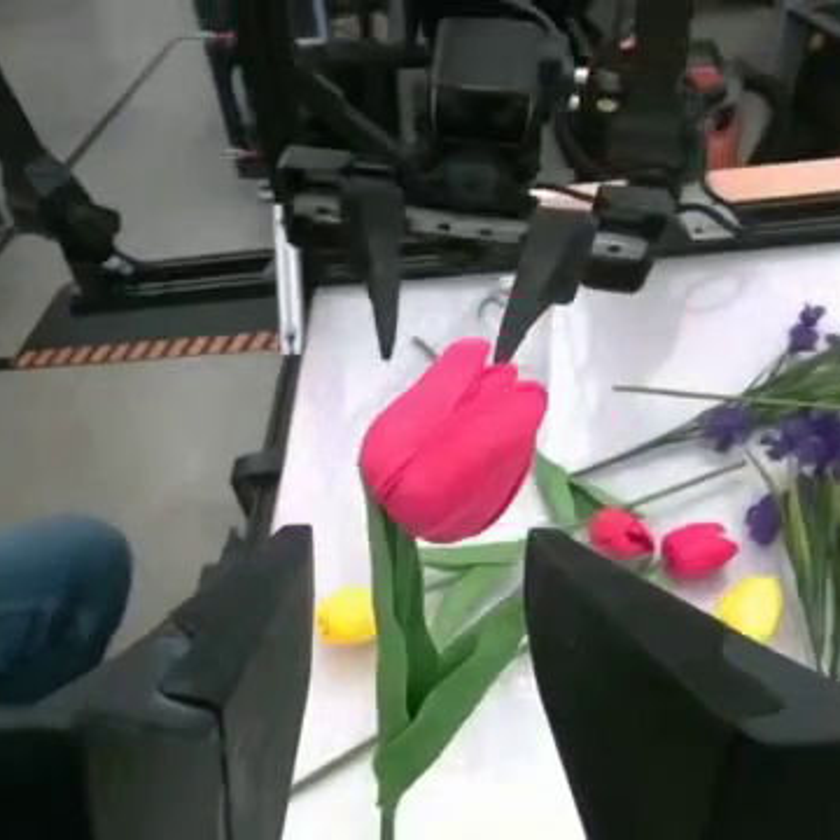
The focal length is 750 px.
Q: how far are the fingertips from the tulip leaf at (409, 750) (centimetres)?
Something like 12.0 cm.
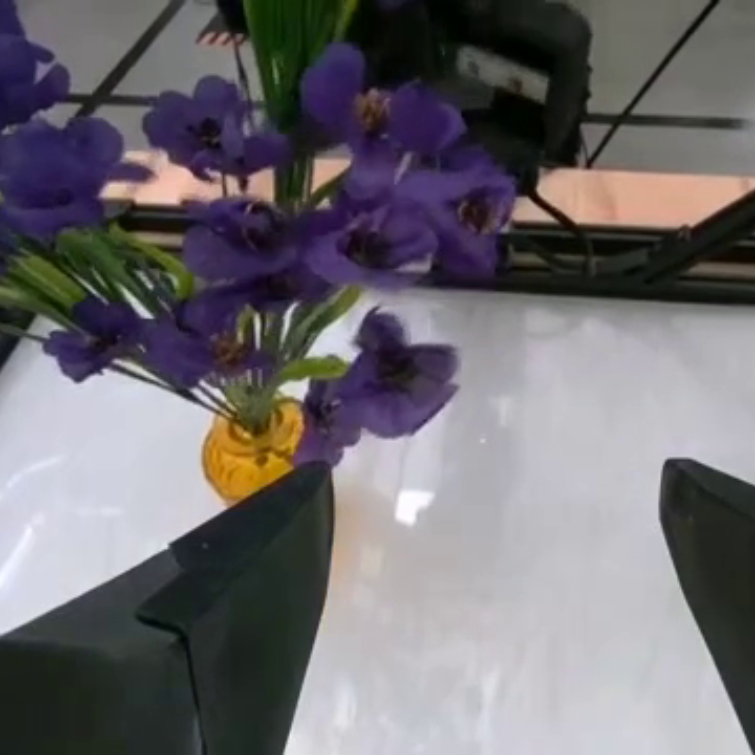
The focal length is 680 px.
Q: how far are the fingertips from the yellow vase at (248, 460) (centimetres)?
Something like 27.8 cm.
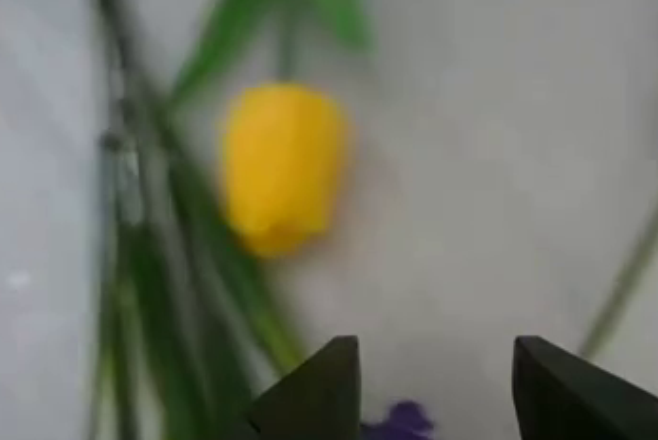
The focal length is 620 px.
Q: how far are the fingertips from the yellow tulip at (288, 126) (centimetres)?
Something like 8.4 cm.
